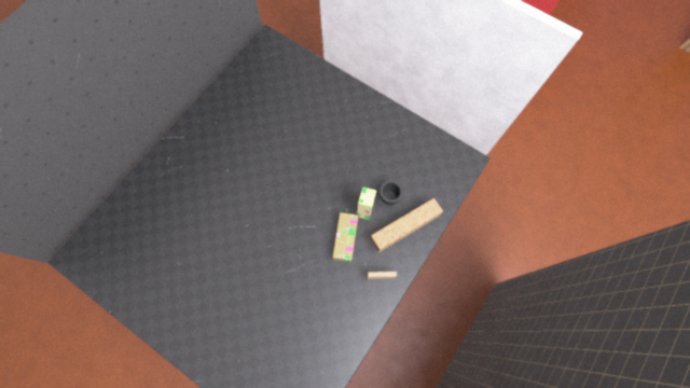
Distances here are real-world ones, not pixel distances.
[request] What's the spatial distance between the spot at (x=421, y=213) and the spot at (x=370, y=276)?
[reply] 168 millimetres
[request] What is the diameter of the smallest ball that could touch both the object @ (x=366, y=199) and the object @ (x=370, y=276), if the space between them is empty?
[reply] 118 millimetres
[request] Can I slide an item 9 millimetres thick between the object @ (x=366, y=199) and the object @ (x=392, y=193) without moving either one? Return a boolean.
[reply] true
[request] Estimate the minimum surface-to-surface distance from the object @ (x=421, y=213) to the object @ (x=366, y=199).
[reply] 39 millimetres
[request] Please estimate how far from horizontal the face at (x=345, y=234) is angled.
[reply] 0 degrees
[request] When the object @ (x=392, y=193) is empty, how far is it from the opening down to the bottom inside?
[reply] 39 millimetres
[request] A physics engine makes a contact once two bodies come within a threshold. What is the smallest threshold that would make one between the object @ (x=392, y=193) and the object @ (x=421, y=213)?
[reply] 34 millimetres
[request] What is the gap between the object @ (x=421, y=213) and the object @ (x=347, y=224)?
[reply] 33 millimetres
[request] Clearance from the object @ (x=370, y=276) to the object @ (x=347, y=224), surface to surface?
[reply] 42 millimetres
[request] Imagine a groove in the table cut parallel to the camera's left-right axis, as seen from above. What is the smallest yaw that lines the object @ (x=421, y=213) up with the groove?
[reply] 31 degrees
